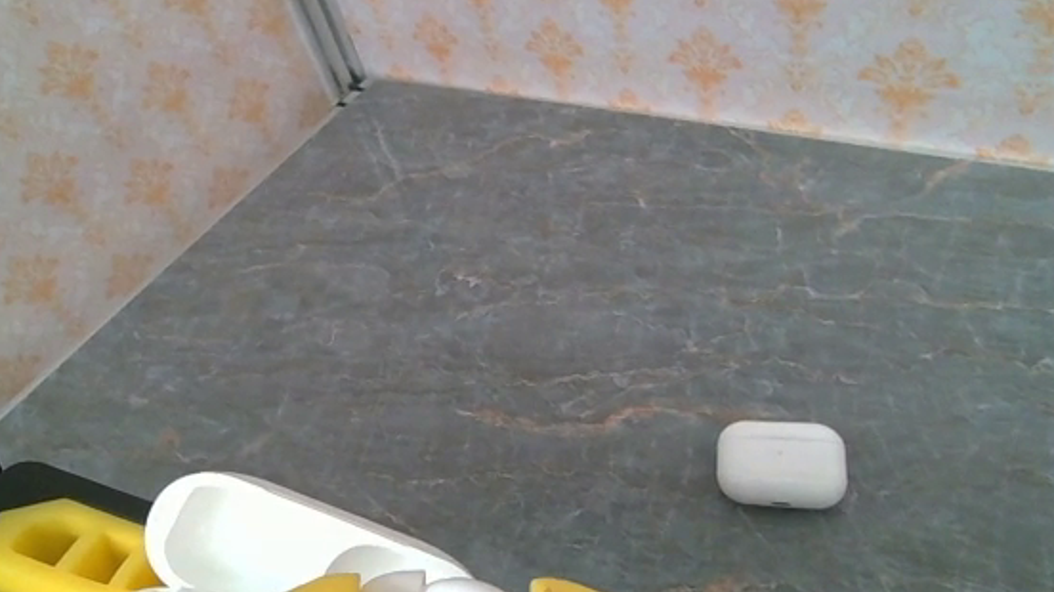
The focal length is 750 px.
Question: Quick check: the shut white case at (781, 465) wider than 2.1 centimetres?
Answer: Yes

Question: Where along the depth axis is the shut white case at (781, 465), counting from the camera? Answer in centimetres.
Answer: ~36.3 centimetres

